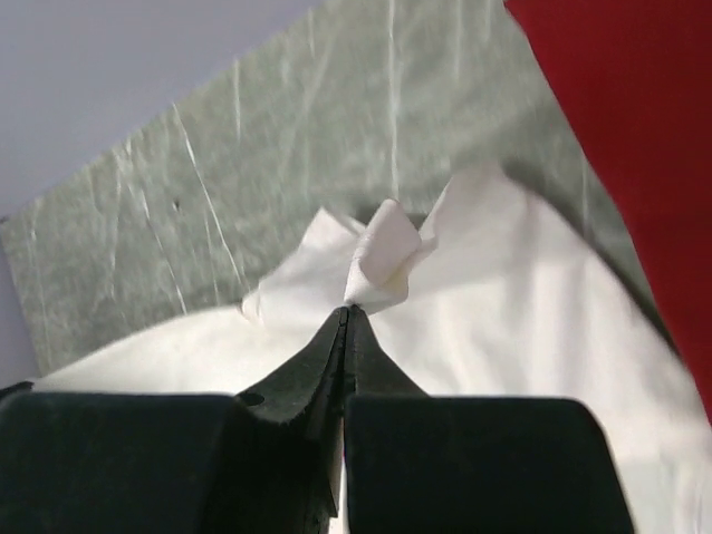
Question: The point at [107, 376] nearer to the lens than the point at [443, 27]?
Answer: no

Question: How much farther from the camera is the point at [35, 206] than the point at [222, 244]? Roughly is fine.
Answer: approximately 222mm

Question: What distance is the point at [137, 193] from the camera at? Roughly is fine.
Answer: approximately 467mm

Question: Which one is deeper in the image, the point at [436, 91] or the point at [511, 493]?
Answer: the point at [436, 91]

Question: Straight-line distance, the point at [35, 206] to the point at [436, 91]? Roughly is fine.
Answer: approximately 621mm

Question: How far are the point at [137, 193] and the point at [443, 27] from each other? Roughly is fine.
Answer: approximately 361mm

